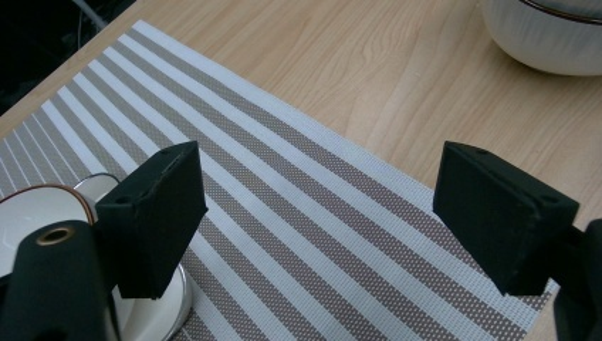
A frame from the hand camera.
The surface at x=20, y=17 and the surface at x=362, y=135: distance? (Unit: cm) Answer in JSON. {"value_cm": 195.5}
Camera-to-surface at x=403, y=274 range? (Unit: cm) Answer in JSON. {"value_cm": 17.1}
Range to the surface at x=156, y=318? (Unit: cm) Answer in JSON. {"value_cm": 18.9}
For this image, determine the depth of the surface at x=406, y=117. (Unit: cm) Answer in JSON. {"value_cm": 21.4}
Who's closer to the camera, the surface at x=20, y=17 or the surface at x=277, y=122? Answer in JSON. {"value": "surface at x=277, y=122"}
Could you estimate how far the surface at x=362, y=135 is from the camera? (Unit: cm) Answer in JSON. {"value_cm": 21.7}
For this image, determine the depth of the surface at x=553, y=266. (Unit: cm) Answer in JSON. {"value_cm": 6.8}
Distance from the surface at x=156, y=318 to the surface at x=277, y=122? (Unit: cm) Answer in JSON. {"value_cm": 15.7}
